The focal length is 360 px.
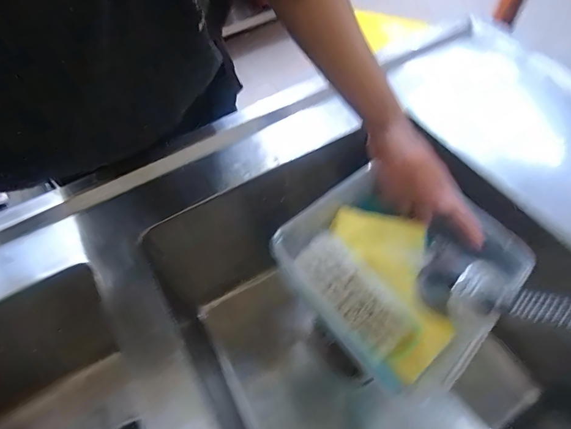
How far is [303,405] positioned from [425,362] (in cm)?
45.5

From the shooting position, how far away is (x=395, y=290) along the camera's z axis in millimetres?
322

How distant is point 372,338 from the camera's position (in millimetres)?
320

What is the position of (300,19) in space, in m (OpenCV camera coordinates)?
(0.019, -0.236, 0.441)

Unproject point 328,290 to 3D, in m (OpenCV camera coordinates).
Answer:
(0.041, 0.071, 0.340)

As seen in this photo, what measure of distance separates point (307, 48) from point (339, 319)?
1.077 ft

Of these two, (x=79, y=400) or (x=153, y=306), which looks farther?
(x=79, y=400)

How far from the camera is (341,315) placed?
13.04 inches

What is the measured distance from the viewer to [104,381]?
75.6 centimetres

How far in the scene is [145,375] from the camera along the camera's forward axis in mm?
384

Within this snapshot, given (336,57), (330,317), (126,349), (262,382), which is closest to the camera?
(330,317)

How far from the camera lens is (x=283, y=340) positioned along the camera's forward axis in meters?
0.703

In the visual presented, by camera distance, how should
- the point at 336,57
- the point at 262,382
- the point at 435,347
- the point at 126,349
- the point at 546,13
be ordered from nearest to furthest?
the point at 435,347
the point at 126,349
the point at 336,57
the point at 262,382
the point at 546,13

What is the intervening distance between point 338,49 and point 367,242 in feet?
0.783

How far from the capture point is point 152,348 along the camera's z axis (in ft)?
1.328

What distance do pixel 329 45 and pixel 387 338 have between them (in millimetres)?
337

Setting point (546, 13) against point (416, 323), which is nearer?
point (416, 323)

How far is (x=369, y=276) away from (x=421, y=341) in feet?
0.219

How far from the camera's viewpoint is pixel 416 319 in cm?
31.1

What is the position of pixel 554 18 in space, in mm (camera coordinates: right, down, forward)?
(708, -518, 984)

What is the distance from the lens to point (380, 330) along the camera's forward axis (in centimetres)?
32.0

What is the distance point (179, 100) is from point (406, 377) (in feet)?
1.296

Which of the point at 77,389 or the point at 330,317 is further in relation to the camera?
the point at 77,389
